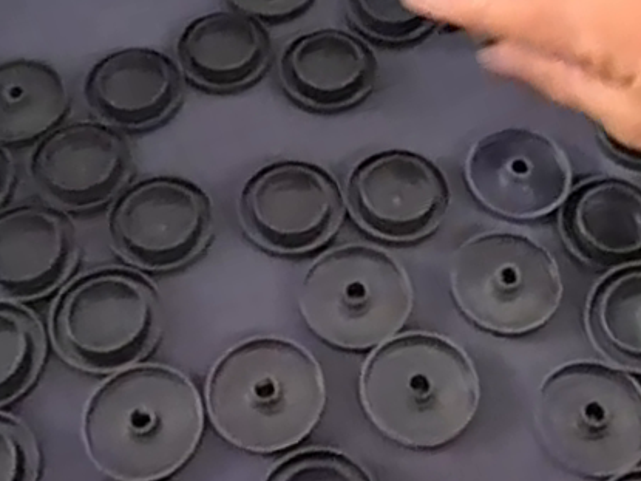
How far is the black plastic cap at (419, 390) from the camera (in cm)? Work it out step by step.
Opposite edges: (358, 390), (480, 390)
Physical size ~ 3.5 cm
Size in the image = 480 - 358 = 122 px
Focal length ~ 1030 px
Depth = focal length * physical size / size in the image = 1030 * 3.5 / 122 = 29.5 cm
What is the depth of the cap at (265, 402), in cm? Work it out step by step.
Opposite edges: (204, 394), (326, 394)
Physical size ~ 3.5 cm
Size in the image = 326 - 204 = 122 px
Depth = focal length * physical size / size in the image = 1030 * 3.5 / 122 = 29.5 cm
